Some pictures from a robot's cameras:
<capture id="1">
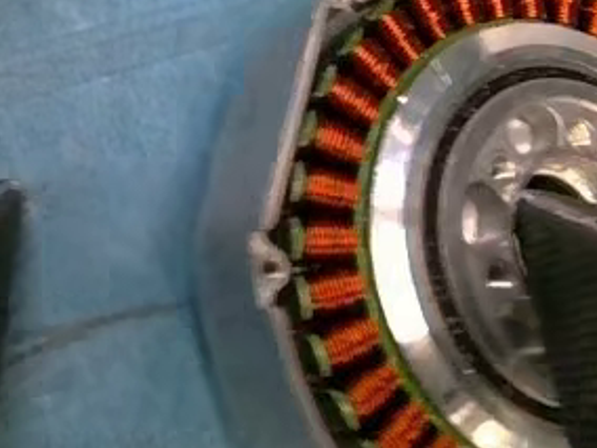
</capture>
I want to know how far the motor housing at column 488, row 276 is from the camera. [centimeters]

10.8cm or so.

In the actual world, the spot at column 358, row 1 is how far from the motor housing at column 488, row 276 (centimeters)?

approx 3.9cm

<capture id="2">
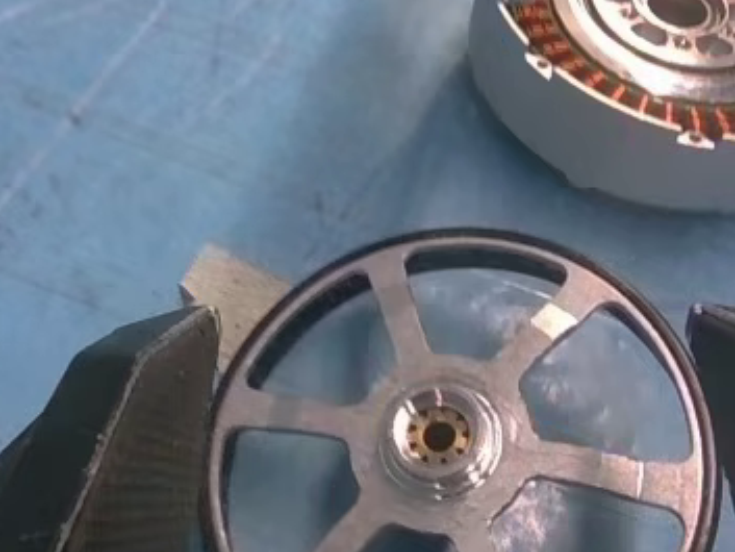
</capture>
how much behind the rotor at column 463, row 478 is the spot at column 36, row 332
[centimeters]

By about 2.8cm.

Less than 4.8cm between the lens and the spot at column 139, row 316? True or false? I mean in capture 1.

false

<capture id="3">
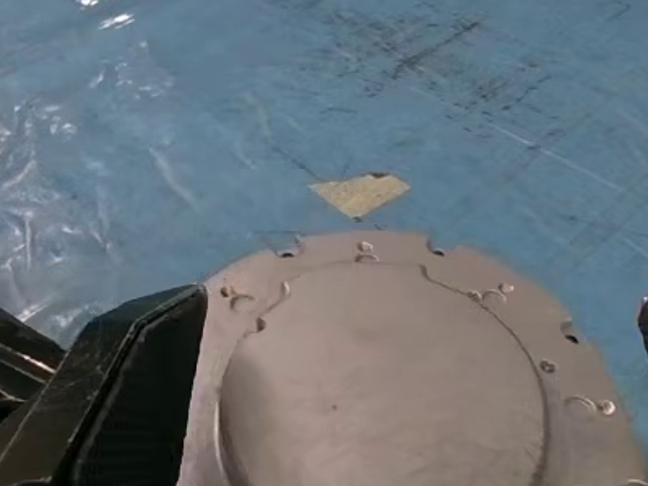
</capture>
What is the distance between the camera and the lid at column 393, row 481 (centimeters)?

About 8.8cm.

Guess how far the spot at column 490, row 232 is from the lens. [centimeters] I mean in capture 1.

10.9cm.

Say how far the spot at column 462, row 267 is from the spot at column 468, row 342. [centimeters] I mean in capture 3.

2.6cm or so.

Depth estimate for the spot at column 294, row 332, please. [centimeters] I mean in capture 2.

It's 15.3cm away.

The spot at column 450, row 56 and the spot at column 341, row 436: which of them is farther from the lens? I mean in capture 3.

The spot at column 450, row 56 is more distant.

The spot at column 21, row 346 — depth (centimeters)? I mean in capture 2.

Estimated at 16.1cm.

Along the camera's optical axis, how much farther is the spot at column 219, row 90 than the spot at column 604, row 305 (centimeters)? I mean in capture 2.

By about 5.5cm.

